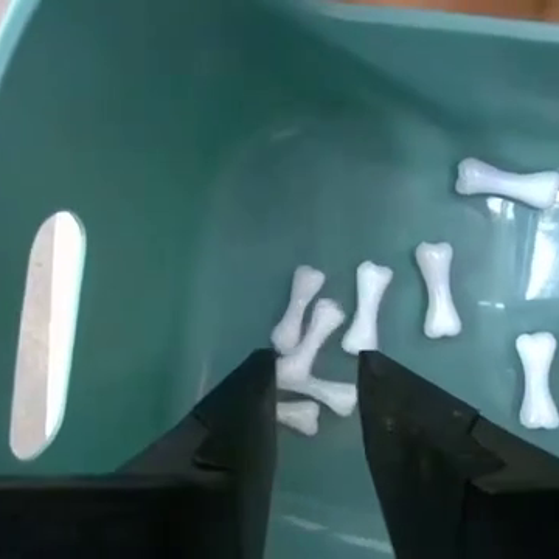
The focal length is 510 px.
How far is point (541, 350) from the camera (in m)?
0.13
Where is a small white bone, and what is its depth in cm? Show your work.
Pixel: (308, 278)
Opposite edges: (280, 353), (312, 267)
Size in the image = √((312 − 280)² + (353 − 267)²) = 92 px
Actual size ≈ 2.6 cm
Depth = focal length × actual size / size in the image = 510 × 2.6 / 92 = 14.4 cm
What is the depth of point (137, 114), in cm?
9.7
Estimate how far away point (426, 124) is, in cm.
12.7
